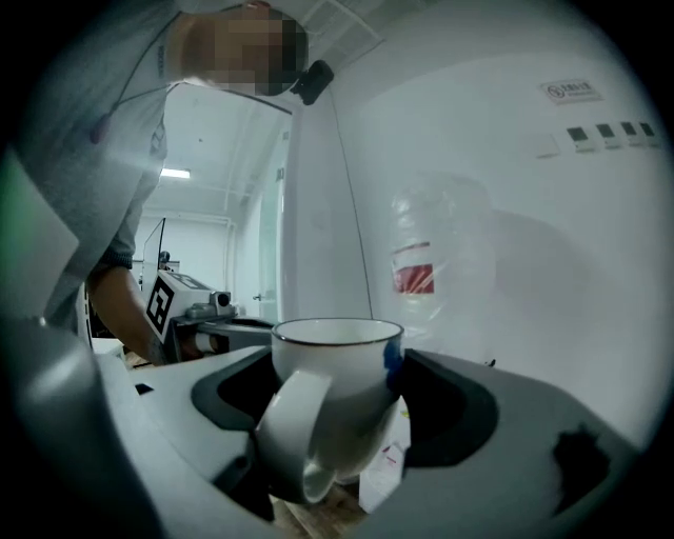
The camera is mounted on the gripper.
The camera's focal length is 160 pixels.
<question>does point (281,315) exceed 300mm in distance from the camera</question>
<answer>yes</answer>
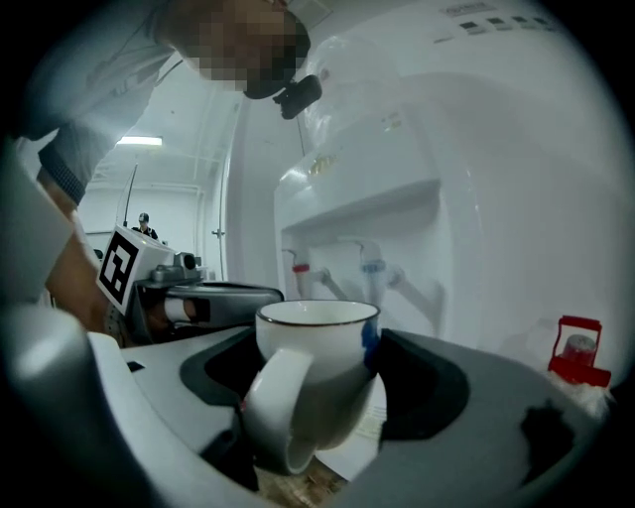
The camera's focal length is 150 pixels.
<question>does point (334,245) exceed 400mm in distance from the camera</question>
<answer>no</answer>
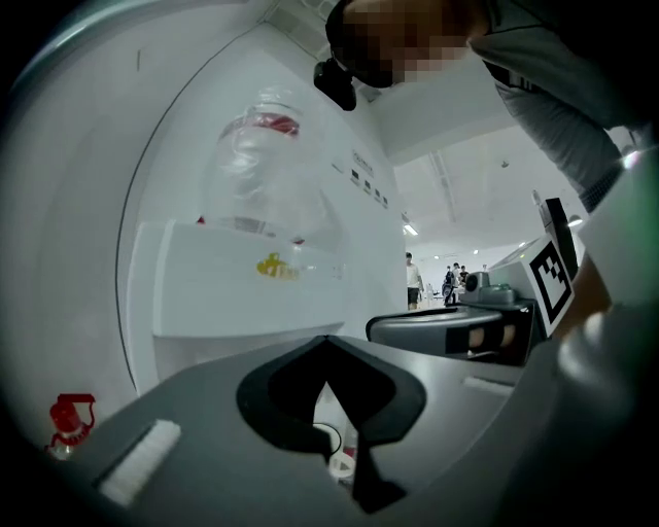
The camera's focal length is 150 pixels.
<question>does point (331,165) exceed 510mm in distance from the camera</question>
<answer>yes</answer>
